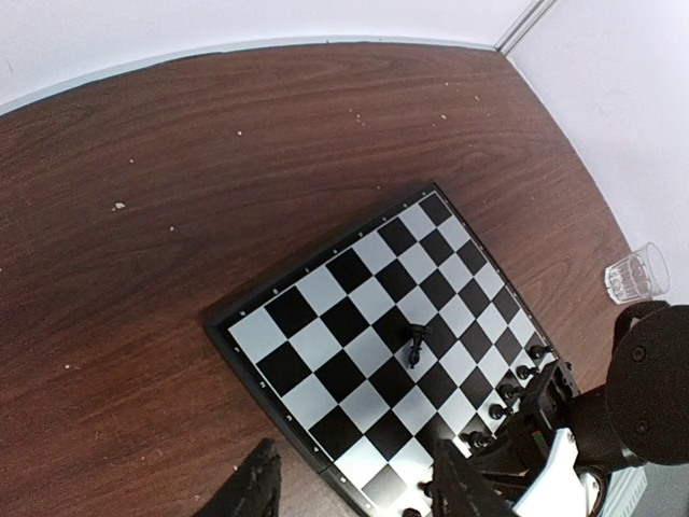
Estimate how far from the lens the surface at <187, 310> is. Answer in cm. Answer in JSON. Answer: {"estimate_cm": 26.4}
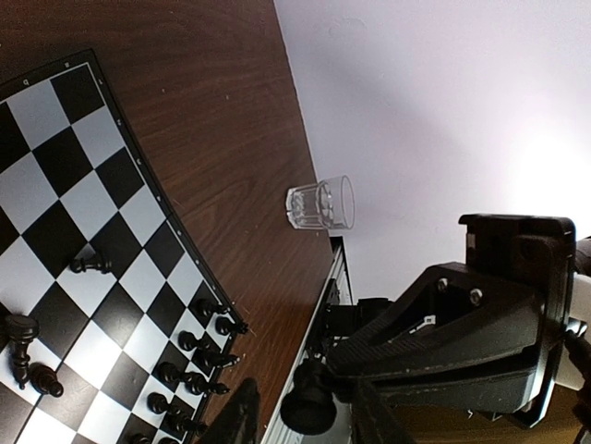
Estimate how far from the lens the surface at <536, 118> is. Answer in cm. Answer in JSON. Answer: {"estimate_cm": 48.0}
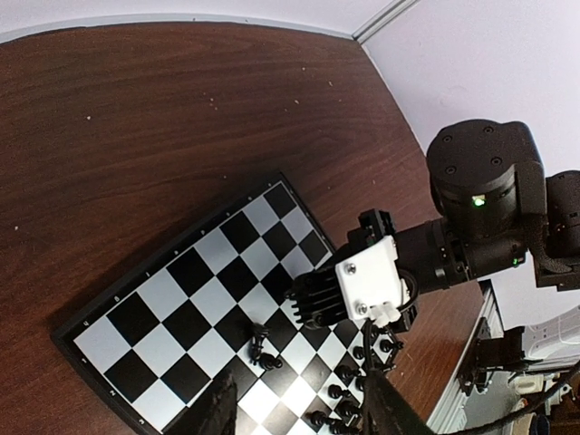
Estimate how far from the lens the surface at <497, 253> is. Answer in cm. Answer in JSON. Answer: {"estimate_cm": 19.1}
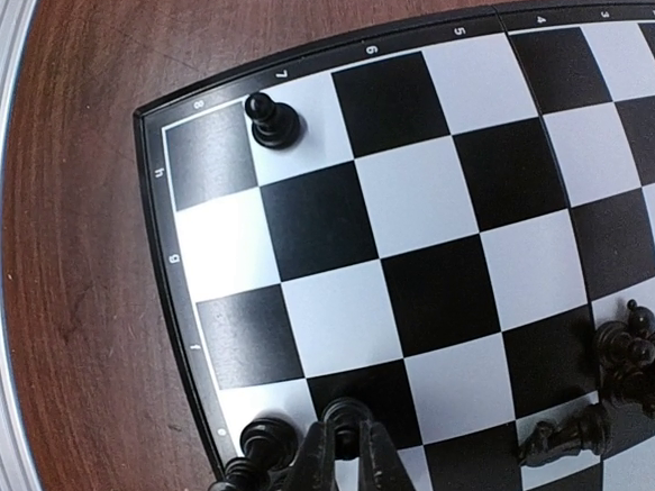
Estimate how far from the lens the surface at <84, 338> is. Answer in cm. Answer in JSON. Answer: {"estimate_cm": 15.1}
